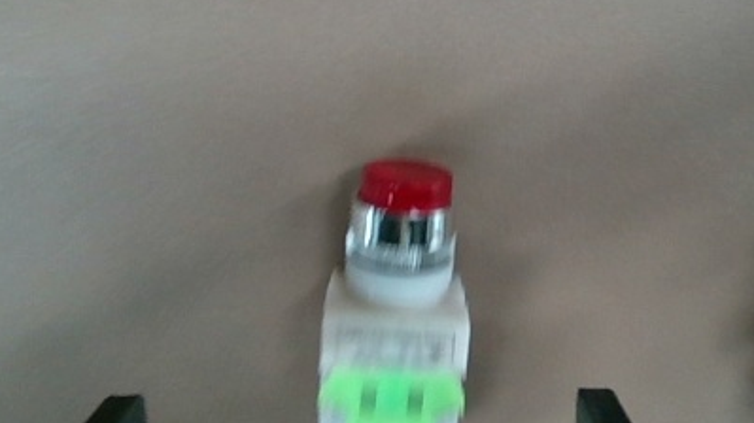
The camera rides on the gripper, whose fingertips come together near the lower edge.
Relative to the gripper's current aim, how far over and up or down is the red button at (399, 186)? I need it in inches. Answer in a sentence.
Aligning the claw with the red button at (399, 186) in the gripper's frame takes 0.3 inches right and 1.9 inches up.

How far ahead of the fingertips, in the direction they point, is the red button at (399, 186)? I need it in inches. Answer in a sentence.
In the pointing direction, the distance still to close between the jaws and the red button at (399, 186) is 0.7 inches.

